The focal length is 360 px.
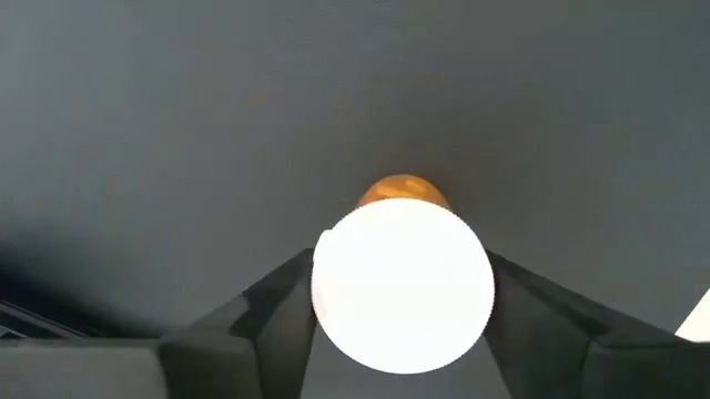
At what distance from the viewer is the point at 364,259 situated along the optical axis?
85 millimetres

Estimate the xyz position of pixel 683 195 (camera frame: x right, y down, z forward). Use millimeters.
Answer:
(124, -3, 135)

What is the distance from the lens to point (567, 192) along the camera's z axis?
139mm

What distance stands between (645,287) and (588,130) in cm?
7.1

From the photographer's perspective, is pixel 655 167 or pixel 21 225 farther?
pixel 21 225

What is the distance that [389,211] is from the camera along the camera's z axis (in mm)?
82

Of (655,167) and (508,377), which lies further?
(655,167)

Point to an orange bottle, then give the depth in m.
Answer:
(402, 290), 0.085 m

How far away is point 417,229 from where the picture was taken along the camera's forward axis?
8.2 cm

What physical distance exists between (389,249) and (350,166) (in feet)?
0.223

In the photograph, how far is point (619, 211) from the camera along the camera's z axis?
13.9cm

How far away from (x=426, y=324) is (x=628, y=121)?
111 mm

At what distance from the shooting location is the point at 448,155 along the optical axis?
0.141 metres

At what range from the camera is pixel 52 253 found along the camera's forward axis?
0.171 meters

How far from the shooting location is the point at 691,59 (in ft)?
0.405

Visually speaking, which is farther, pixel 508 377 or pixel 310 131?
pixel 310 131

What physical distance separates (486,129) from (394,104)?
3.6 cm

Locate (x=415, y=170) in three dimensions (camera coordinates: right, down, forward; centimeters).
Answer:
(2.3, -1.3, 14.3)
